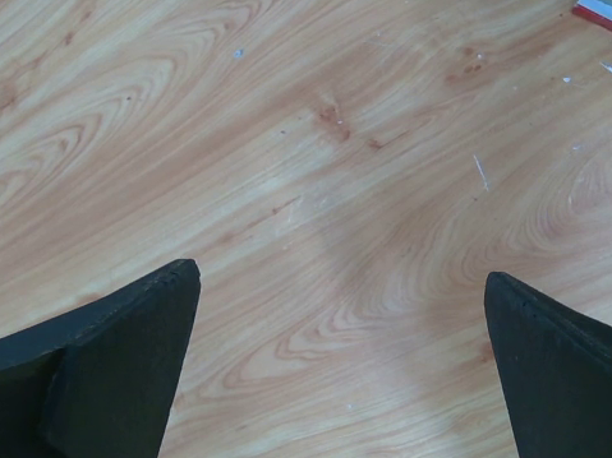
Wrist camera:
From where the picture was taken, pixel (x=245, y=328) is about 13.0 in away.
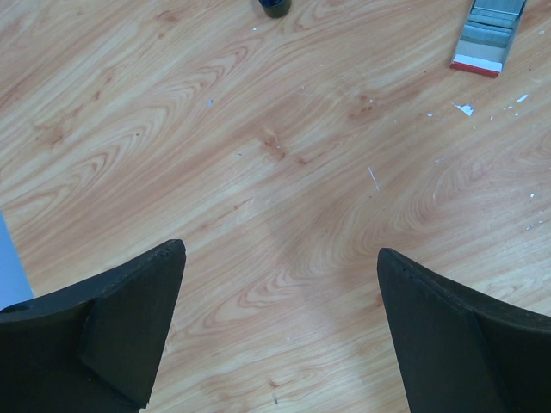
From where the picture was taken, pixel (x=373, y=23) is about 11.7 in away.
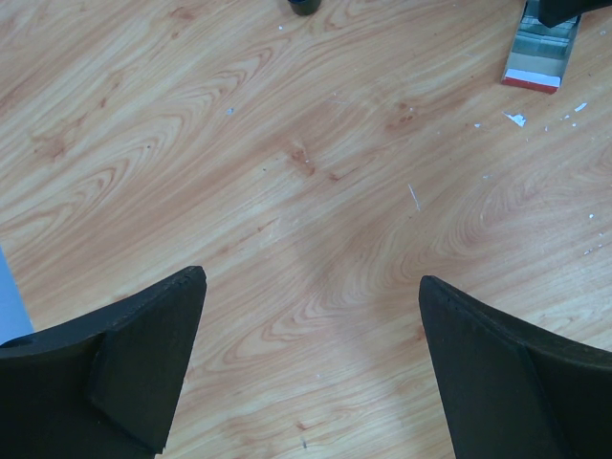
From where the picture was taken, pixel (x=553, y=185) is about 10.6 in away.
